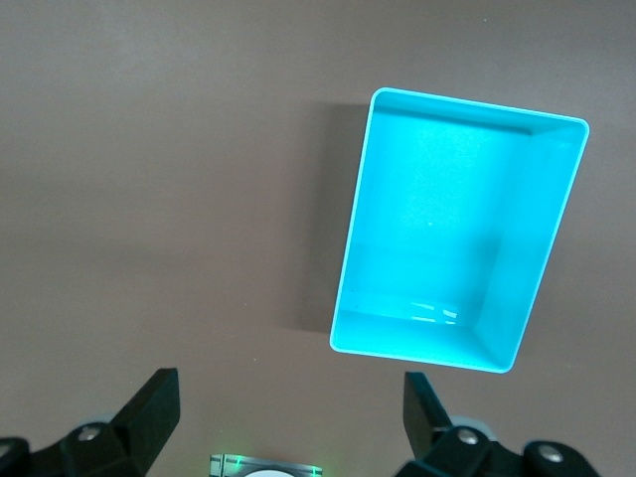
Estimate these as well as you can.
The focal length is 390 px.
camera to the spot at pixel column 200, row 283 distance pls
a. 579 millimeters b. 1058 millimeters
a
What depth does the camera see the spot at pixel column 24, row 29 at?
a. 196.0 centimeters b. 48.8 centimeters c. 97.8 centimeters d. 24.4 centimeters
b
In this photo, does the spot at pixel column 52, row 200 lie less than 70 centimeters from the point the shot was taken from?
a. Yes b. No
a
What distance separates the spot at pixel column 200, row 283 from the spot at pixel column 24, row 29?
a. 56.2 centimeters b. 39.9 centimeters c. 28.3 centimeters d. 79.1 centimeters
b
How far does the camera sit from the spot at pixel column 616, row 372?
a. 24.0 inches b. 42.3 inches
a
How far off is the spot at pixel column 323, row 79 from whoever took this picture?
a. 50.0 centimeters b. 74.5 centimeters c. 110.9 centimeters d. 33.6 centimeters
a
